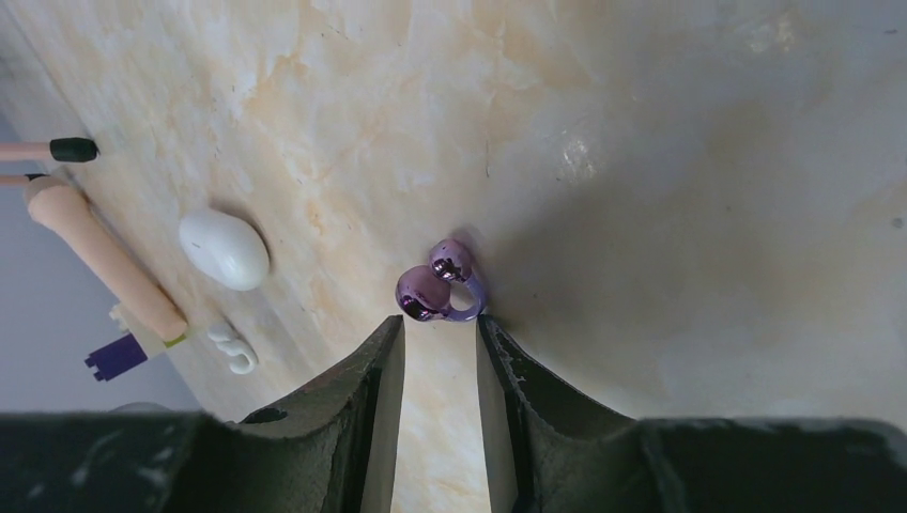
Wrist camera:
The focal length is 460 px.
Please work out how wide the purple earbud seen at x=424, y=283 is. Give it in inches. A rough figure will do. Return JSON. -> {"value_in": 1}
